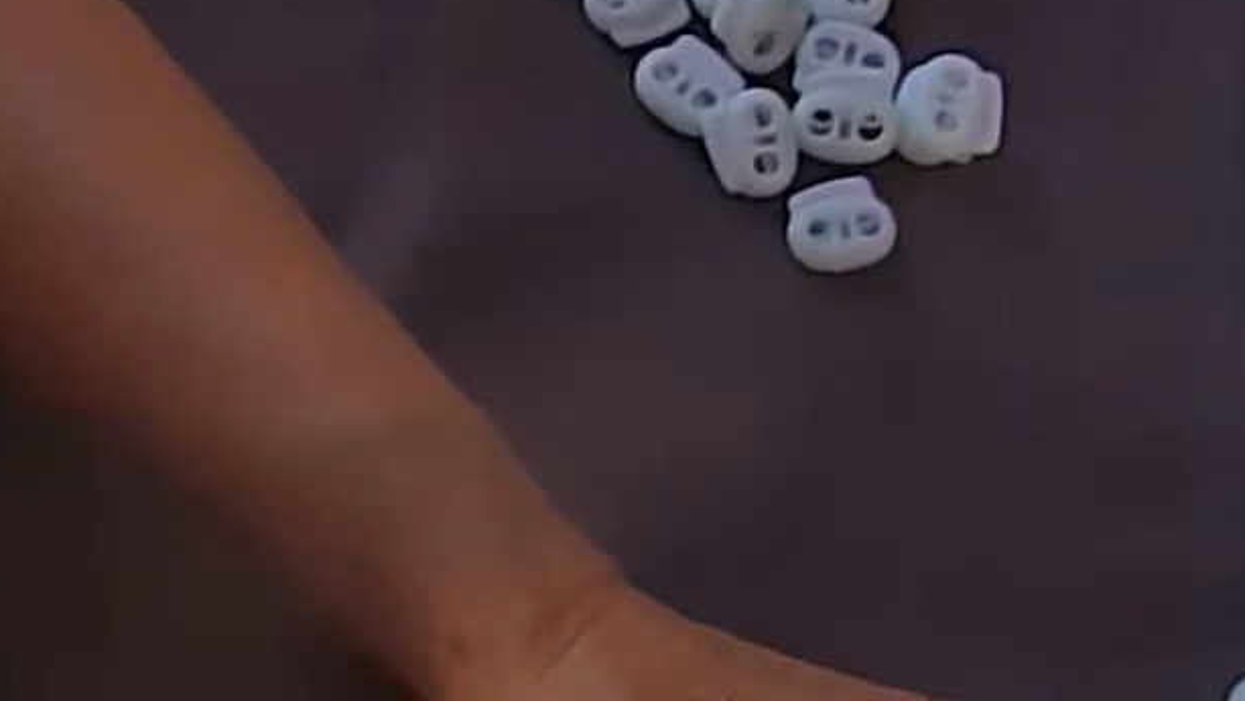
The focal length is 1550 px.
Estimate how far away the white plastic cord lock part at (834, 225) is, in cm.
32.5
